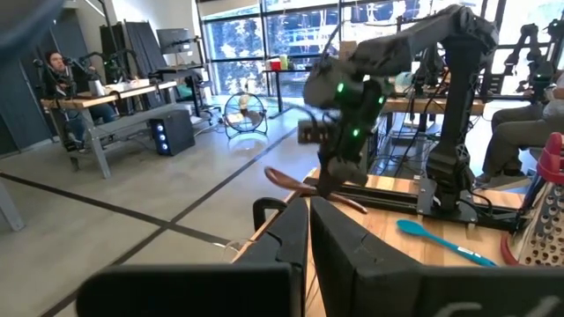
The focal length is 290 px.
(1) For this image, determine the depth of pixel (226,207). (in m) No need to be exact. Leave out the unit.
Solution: 2.4
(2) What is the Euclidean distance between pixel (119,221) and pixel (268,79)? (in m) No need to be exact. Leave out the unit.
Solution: 3.6
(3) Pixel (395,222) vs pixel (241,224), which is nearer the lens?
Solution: pixel (395,222)
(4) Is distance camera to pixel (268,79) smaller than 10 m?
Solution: yep
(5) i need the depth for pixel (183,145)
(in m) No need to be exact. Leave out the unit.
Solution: 3.7
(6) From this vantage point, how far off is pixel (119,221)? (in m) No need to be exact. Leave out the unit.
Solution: 2.3
